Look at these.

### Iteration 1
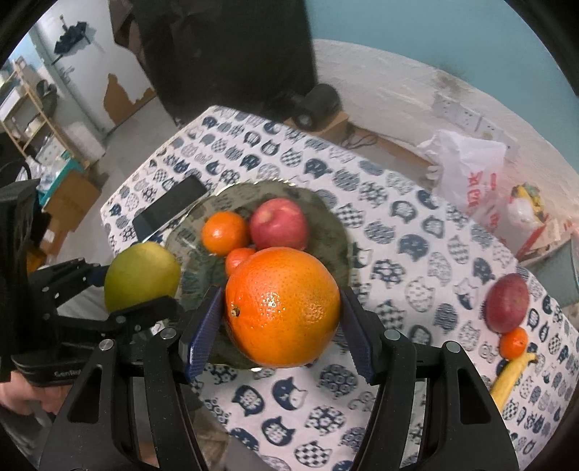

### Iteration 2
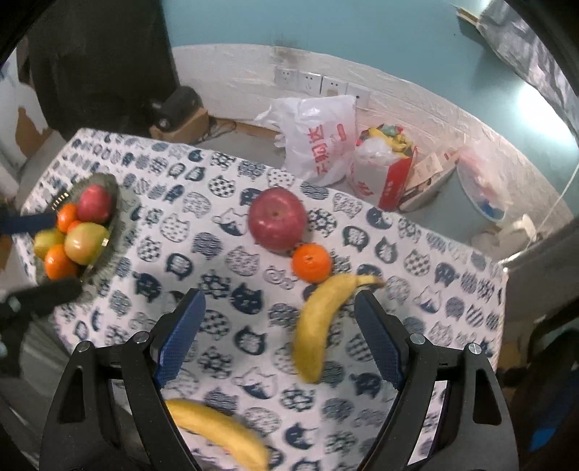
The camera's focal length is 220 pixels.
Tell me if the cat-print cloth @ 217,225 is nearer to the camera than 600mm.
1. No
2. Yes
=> 2
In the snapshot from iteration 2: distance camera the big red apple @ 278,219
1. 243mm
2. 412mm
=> 1
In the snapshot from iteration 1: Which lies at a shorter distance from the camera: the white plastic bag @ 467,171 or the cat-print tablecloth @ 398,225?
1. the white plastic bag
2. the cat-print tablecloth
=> 2
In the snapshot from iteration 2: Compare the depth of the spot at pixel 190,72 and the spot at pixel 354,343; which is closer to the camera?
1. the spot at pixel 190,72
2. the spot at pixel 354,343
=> 2
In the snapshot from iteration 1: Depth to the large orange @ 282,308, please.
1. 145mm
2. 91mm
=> 2
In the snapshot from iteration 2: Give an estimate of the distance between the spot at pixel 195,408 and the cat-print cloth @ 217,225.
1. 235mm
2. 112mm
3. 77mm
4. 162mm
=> 1
